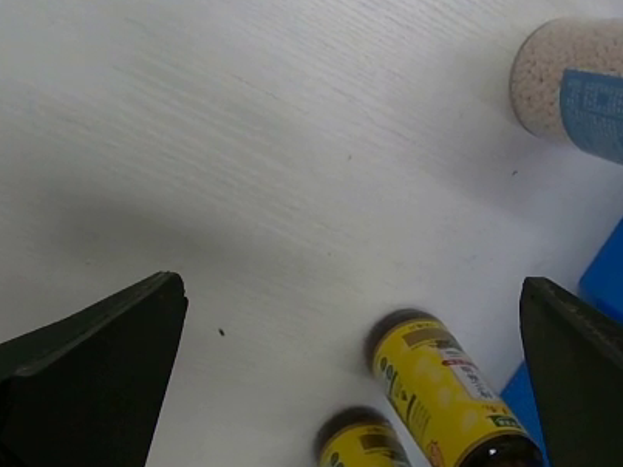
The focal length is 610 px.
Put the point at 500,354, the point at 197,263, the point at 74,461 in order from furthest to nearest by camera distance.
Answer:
the point at 500,354, the point at 197,263, the point at 74,461

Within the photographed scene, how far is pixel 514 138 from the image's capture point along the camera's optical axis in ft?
0.949

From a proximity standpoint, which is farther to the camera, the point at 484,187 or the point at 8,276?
the point at 484,187

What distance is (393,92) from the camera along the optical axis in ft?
0.885

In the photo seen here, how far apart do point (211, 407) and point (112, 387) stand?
0.195m

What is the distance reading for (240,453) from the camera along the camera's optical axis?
31.4cm

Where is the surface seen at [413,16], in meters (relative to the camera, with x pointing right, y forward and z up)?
(0.045, 0.260, 0.095)

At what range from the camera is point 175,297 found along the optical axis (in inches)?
5.95

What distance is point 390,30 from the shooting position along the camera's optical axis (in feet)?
0.855

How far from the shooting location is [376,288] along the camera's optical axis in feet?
0.984

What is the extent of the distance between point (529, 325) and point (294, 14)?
170mm

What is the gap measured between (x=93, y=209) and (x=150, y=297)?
14.0 cm

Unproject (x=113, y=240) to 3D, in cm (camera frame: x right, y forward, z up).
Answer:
(-8.3, 26.6, -0.3)

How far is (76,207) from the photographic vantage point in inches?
10.17

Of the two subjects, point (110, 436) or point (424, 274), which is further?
point (424, 274)

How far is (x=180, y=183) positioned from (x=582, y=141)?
16.9 centimetres

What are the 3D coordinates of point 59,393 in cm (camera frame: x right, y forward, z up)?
(-3.9, 9.8, -2.5)

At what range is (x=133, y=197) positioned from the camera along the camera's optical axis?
26.2 centimetres

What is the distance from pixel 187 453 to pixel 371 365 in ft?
0.330

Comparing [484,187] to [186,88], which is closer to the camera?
[186,88]

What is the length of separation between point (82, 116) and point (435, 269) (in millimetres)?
175

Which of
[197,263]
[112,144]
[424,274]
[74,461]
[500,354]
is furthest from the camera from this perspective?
[500,354]

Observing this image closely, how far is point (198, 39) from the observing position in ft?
0.809
